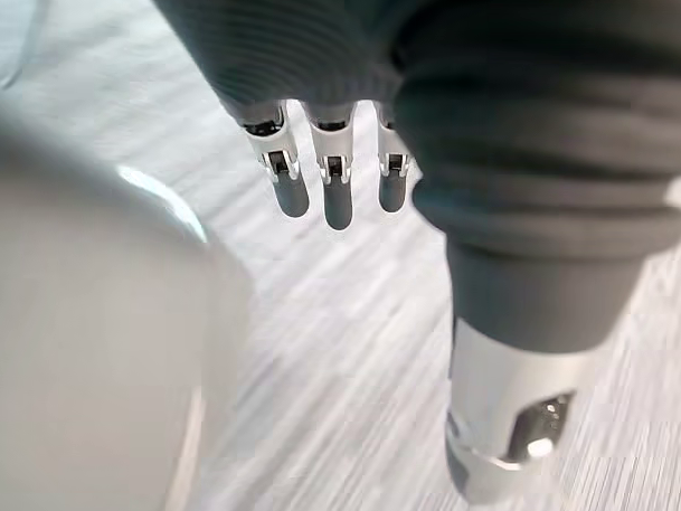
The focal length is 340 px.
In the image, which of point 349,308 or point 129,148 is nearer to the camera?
point 129,148

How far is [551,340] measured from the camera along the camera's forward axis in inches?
2.07

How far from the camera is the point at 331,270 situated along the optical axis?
0.666 meters

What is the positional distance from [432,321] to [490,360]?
0.785 m

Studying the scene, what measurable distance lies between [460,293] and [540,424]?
32 millimetres

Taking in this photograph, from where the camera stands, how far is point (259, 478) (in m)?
0.556

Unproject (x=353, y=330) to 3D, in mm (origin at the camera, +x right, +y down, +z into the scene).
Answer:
(29, 155, 684)

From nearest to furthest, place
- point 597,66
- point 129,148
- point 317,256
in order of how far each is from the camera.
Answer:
point 597,66, point 129,148, point 317,256

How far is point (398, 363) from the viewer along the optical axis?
742 mm

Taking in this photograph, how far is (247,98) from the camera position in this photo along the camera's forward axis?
0.085 m

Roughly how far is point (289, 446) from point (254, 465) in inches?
2.54

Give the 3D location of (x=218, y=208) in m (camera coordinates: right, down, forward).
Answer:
(-0.197, -0.075, 0.561)

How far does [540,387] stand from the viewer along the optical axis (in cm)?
5.8

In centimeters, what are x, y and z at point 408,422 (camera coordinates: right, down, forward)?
(15.6, 38.1, 74.6)

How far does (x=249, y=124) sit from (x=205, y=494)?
23.16 inches

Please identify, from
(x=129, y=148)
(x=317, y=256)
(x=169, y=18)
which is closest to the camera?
(x=169, y=18)

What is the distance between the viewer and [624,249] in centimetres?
4.5

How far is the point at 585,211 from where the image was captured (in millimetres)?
44

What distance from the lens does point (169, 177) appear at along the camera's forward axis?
0.528 metres

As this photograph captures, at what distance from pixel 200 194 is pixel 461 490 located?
1.774 feet

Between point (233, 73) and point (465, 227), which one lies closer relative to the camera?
point (465, 227)

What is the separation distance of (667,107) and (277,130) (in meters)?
0.125

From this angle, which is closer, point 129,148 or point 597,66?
point 597,66
